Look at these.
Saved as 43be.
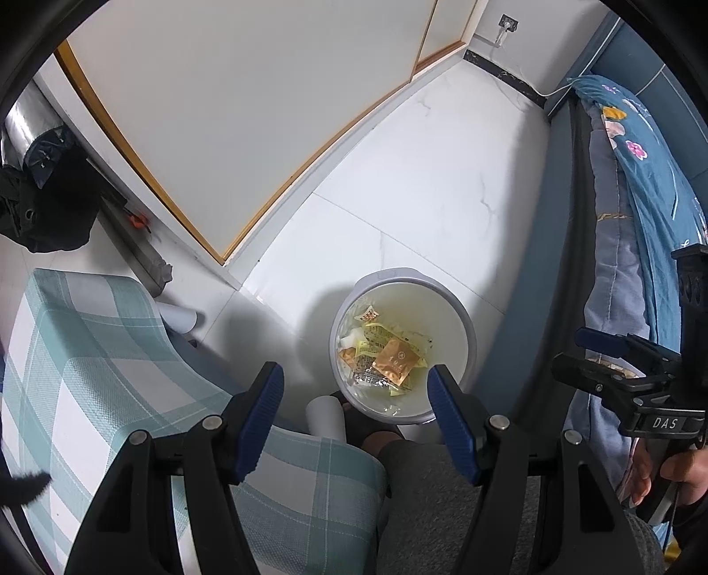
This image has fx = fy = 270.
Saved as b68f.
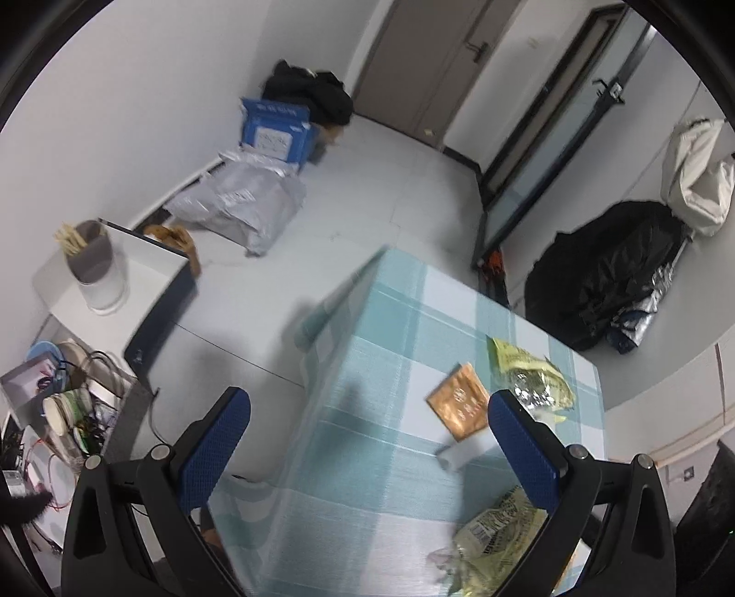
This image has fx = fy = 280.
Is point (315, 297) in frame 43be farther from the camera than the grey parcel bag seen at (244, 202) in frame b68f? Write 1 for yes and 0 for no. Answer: 0
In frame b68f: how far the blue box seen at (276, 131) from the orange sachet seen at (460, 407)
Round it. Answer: 112 cm
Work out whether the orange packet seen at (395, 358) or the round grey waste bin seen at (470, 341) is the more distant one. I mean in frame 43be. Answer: the orange packet
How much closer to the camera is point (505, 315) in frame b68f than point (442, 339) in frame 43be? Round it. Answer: 7 cm
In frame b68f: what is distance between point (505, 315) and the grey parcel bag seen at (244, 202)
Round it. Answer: 72 cm
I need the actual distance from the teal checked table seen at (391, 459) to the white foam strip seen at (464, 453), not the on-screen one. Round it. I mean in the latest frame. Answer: 7 cm
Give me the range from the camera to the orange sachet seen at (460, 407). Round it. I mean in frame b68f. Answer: 24 cm
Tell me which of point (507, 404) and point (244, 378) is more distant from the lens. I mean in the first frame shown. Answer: point (244, 378)
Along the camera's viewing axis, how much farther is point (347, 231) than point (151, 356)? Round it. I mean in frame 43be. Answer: 38 cm
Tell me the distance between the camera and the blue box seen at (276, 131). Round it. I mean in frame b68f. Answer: 90 cm
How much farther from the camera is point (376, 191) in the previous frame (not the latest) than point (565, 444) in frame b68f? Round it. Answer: 37 cm
